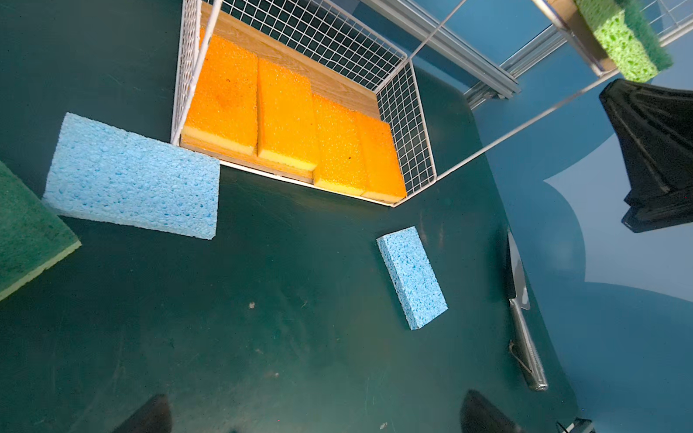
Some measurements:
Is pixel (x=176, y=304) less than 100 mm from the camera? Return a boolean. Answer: false
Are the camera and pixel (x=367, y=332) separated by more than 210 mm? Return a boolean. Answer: true
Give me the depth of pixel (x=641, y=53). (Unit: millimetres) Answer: around 209 mm
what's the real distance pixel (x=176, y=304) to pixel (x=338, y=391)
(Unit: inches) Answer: around 7 in
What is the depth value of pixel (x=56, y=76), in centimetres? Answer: around 22 cm
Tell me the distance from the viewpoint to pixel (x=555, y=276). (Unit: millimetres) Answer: around 651 mm
